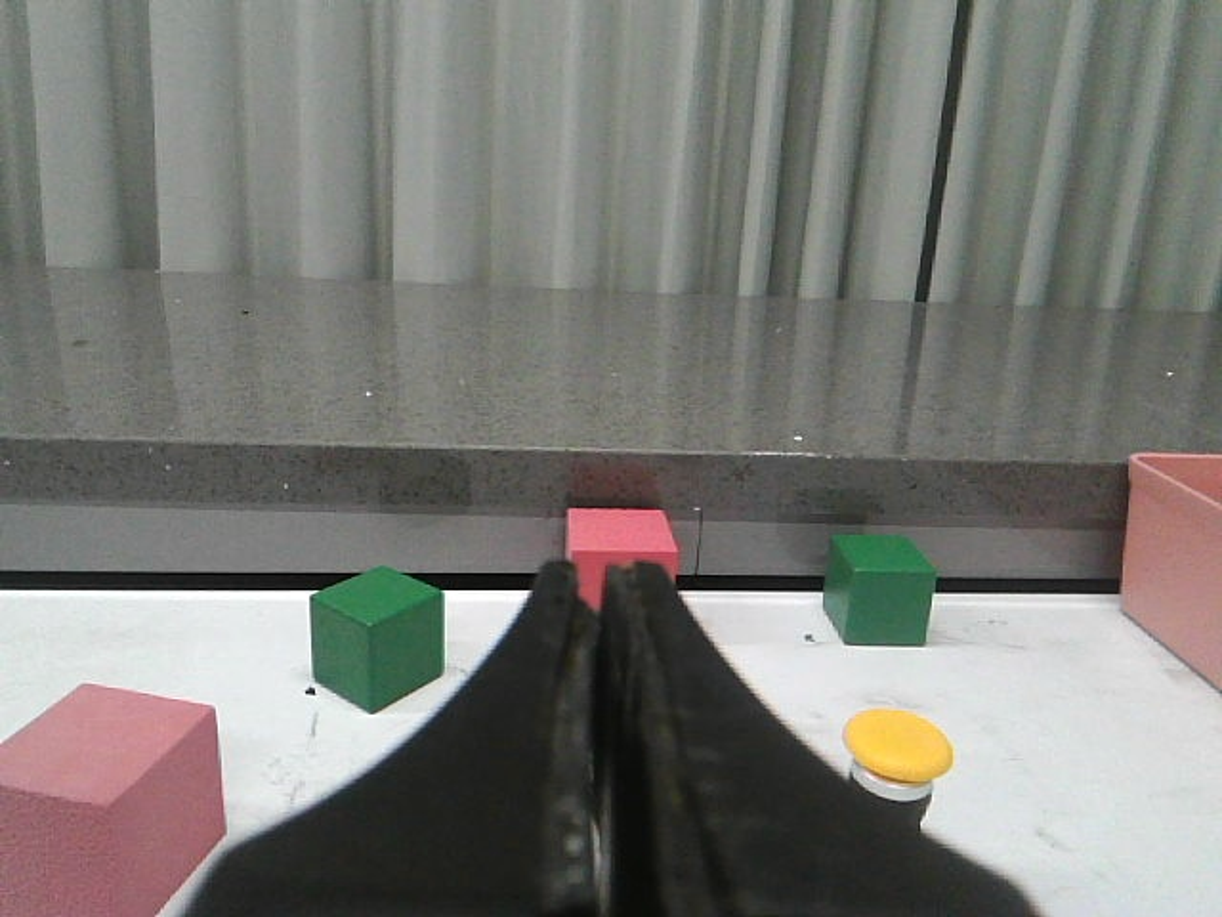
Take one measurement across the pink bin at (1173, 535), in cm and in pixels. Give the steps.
True size ≈ 12.1 cm
Opposite edges: (1171, 453), (1171, 650)
Size in pixels = 650 − 453 = 197 px
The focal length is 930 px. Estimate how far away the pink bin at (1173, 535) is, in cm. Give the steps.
Distance from the camera = focal length × true size ÷ size in pixels = 930 × 12.1 ÷ 197 = 57.1 cm
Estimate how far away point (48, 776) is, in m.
0.32
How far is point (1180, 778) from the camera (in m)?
0.44
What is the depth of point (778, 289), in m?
1.24
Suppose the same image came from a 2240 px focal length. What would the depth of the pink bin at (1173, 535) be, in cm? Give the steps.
Distance from the camera = focal length × true size ÷ size in pixels = 2240 × 12.1 ÷ 197 = 137.6 cm
